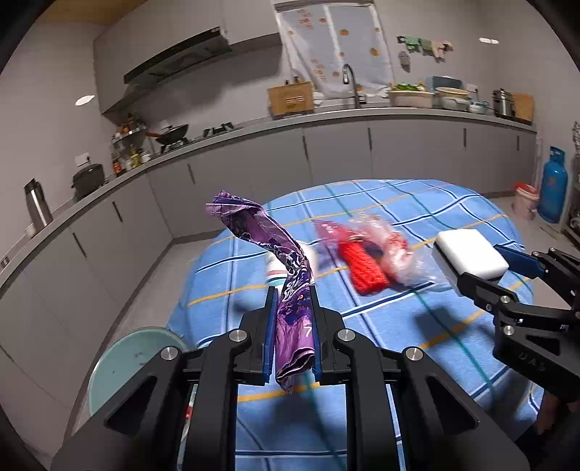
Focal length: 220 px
Seen from the camera, point (414, 101) lies at a depth of 1192 millimeters.
Seen from the camera, point (304, 94) lies at a depth of 1543 millimeters.
Seen from the camera, point (135, 100) lies at a depth of 1526 millimeters.
Seen from the camera, point (392, 266) lies at a depth of 253 millimeters.
Seen from the camera, point (186, 227) lies at a depth of 1727 millimeters.
Seen from the camera, point (415, 351) lies at a depth of 64 millimeters.
